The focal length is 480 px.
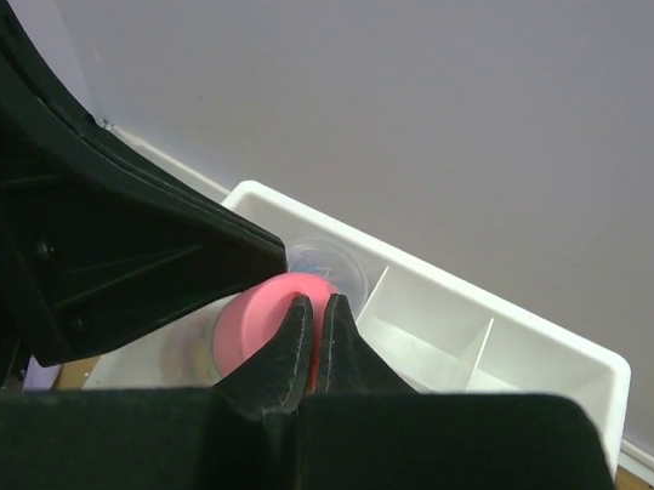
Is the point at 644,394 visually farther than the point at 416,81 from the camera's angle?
Yes

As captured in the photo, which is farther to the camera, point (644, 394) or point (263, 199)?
point (644, 394)

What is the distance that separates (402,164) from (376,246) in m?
0.181

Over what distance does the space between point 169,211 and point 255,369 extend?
77 millimetres

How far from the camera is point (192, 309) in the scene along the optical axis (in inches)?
6.84

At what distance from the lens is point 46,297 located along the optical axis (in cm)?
14.1

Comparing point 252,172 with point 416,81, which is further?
point 252,172

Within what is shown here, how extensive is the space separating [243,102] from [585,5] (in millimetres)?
331

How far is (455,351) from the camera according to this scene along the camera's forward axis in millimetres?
289

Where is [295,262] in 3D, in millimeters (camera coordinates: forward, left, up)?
(273, 18, -10)

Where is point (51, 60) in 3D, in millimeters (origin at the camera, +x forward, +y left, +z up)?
(605, 348, 234)

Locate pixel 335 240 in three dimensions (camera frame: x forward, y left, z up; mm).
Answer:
(268, -5, 2)

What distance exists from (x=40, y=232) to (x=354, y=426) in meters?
0.138

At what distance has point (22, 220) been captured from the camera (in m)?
0.131

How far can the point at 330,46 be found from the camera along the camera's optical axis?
385 mm

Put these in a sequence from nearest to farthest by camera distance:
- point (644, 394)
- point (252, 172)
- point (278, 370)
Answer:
point (278, 370) → point (644, 394) → point (252, 172)

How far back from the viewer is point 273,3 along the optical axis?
0.389 metres

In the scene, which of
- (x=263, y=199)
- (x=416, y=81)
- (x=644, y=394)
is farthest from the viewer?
(x=644, y=394)

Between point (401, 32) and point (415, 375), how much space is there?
0.238 metres

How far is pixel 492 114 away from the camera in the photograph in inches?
13.41

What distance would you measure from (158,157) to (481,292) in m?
0.543

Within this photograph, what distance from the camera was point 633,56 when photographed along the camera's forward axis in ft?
0.864

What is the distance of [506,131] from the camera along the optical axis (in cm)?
34.3
